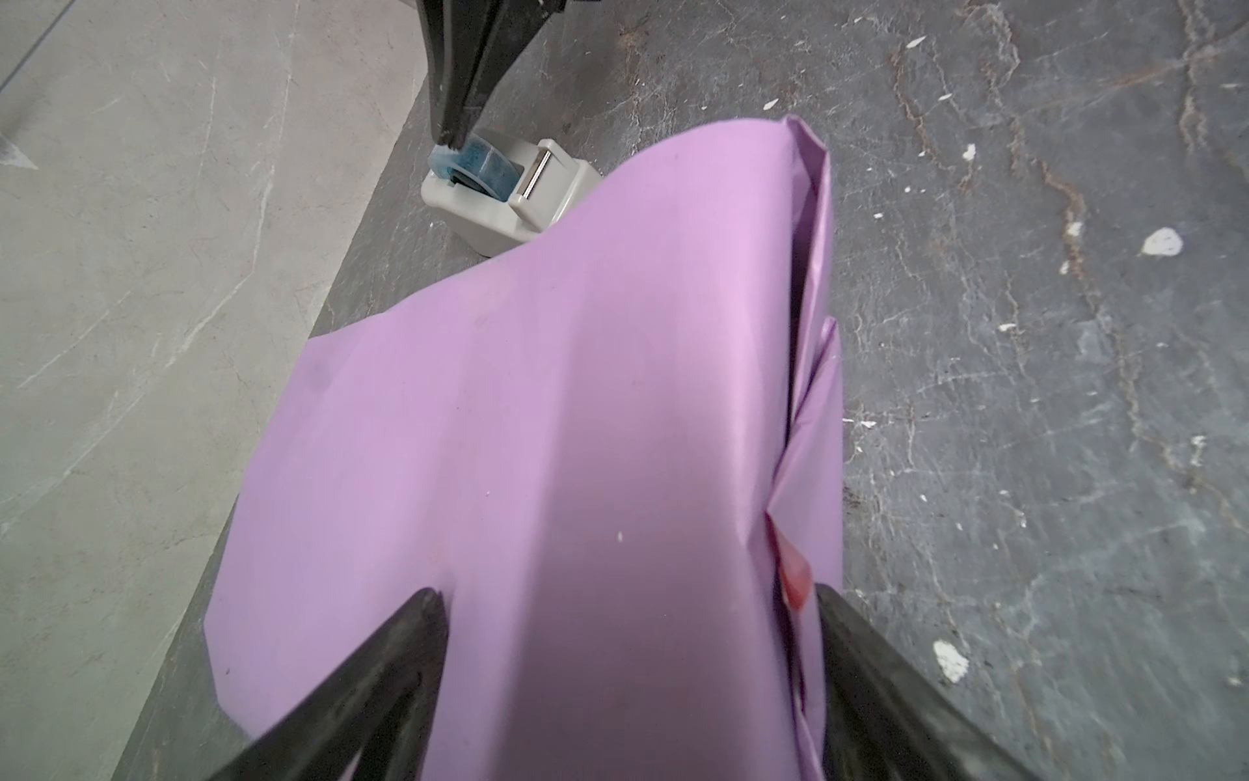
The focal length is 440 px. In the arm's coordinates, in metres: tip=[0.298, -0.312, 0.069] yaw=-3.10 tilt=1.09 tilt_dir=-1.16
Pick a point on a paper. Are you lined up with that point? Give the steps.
Paper: at (574, 440)
Spot straight below the gripper: (620, 623)
Error right in the picture ≈ 0.004 m
Error up in the picture ≈ 0.031 m
Picture right, in the arm's axes = (cos(yaw), sin(yaw)) = (cos(-3.10), sin(-3.10)) = (-0.999, -0.042)
Picture up, in the arm's axes = (-sin(yaw), cos(yaw)) = (0.042, -0.999)
Move = error right · picture right + error up · picture up = 0.004 · (-0.999, -0.042) + 0.031 · (0.042, -0.999) = (-0.003, -0.031) m
Target = tip + move = (0.298, -0.312) + (-0.003, -0.031) = (0.295, -0.343) m
Length of the move = √((-0.003)² + (-0.031)²) = 0.031 m
Lined up (within 0.02 m)? 0.031 ≥ 0.02, so no
